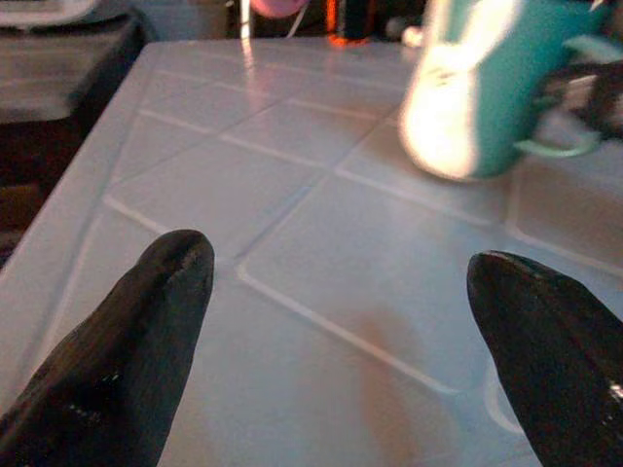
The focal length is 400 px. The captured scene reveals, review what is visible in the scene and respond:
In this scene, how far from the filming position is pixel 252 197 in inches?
8.75

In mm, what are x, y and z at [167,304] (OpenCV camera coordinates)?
(-27, 13, 72)

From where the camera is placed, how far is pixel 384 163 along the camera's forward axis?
26.1cm

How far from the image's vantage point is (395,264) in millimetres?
178

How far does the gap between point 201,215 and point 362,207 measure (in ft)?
0.283

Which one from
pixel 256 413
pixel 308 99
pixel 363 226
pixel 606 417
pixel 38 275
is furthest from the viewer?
pixel 308 99

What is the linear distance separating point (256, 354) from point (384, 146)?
19.3 cm

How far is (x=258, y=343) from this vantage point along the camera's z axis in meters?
0.140

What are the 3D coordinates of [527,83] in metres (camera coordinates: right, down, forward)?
(0.100, -0.071, 0.185)

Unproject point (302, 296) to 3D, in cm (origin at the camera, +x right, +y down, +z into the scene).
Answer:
(-0.5, 2.5, 16.0)

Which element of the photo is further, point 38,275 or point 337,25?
point 337,25

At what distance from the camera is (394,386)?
12.8 cm

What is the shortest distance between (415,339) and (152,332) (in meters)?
0.103

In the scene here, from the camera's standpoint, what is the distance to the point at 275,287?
0.163 metres

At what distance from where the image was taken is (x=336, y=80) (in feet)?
1.385

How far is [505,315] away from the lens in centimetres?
8.4

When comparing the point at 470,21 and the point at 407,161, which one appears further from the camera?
the point at 407,161

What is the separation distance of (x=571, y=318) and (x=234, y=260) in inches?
5.36

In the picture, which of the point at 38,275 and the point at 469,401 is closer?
the point at 469,401

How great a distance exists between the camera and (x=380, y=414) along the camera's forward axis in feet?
0.393

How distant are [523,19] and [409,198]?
3.90 inches

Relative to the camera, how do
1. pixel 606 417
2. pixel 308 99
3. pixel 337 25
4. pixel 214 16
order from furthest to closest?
pixel 214 16 → pixel 337 25 → pixel 308 99 → pixel 606 417
